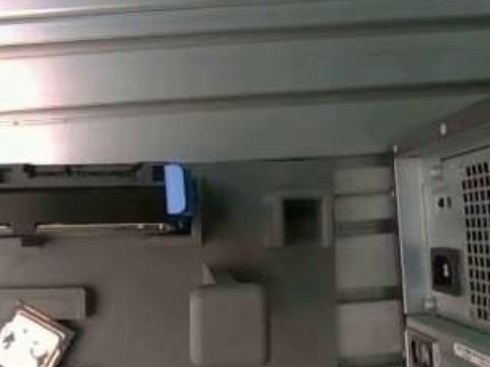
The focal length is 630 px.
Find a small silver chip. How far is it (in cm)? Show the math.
Pixel: (32, 340)
Edges: (1, 328), (57, 359)
Size in pixels = √((57 − 1)² + (359 − 328)²) = 64 px
Real size ≈ 3.5 cm
Distance from the camera = focal length × real size / size in pixels = 630 × 3.5 / 64 = 34.5 cm
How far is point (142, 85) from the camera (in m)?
0.378
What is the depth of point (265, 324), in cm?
23.0
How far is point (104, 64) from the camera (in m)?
0.378
